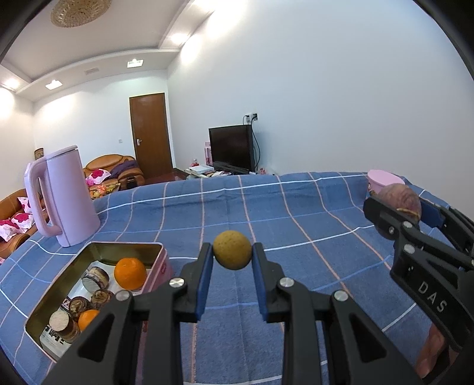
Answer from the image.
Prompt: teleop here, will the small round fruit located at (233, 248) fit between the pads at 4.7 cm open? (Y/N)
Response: Y.

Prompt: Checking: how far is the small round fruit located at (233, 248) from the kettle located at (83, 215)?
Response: roughly 39.4 cm

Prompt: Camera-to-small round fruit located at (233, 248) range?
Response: Roughly 10.9 cm from the viewpoint.

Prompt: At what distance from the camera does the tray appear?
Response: Close to 23.3 cm.

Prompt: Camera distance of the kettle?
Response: 30.9 cm from the camera.

